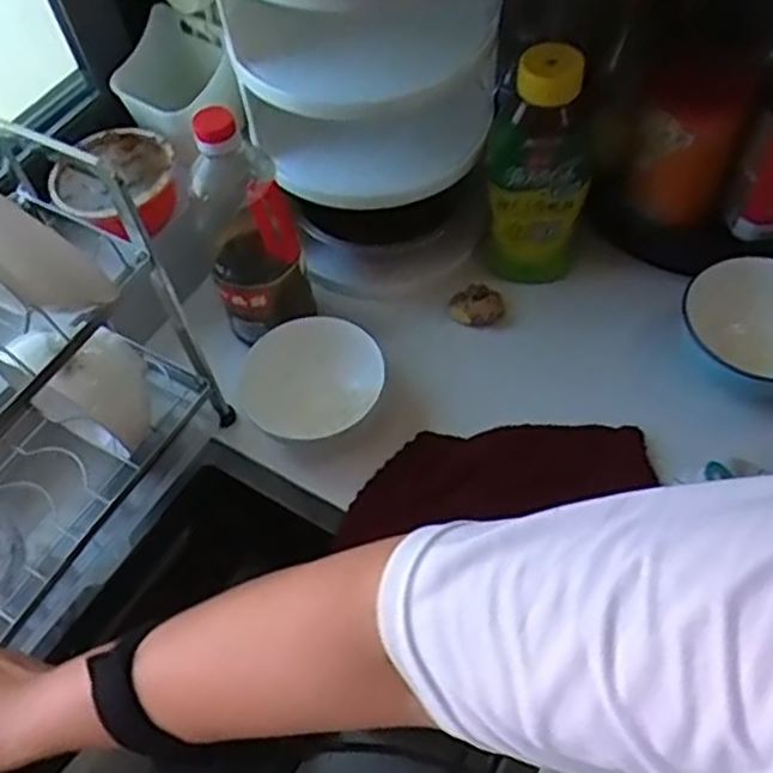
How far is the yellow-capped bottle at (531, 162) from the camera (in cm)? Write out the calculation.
Opposite edges: (537, 43), (537, 283)
True size ≈ 22.0 cm
Size in pixels = 283 − 43 = 240 px
Focal length ≈ 770 px
Depth = focal length × true size ÷ size in pixels = 770 × 22.0 ÷ 240 = 70.6 cm
